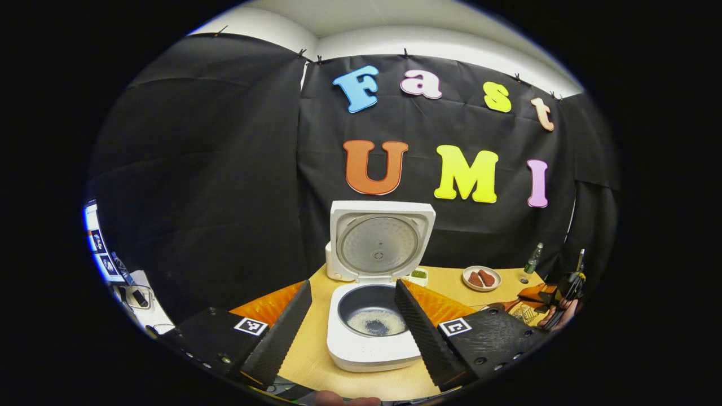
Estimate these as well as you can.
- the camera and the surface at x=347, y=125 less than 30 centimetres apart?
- No.
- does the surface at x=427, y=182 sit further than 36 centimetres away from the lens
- Yes.
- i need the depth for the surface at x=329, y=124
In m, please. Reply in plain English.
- Relative to the camera, the surface at x=329, y=124 sits at a depth of 0.851 metres.
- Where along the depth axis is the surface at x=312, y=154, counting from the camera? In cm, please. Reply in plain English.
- The surface at x=312, y=154 lies at roughly 87.5 centimetres from the camera.
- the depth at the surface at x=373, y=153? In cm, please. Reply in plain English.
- The camera sees the surface at x=373, y=153 at a depth of 84.3 centimetres.
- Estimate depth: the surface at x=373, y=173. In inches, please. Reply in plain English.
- Seen from the camera, the surface at x=373, y=173 lies at a depth of 33.9 inches.
